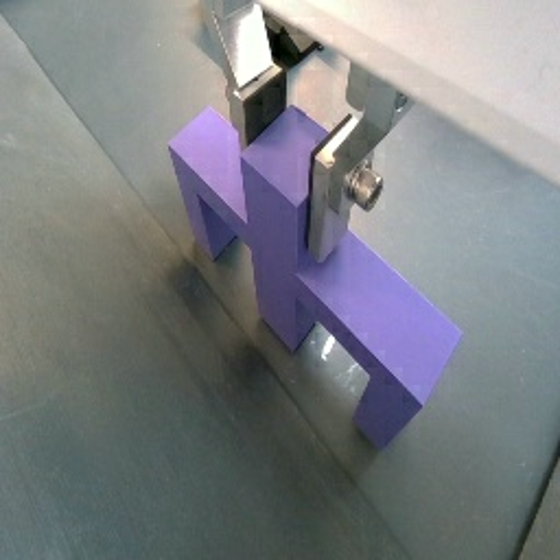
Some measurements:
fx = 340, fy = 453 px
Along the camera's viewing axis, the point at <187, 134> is 191 mm out.
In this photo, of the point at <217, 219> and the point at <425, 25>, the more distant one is the point at <217, 219>.
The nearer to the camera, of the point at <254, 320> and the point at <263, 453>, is the point at <263, 453>.
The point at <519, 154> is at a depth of 61 mm.
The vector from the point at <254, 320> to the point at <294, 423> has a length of 56 mm.
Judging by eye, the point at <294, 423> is 187 mm from the camera.
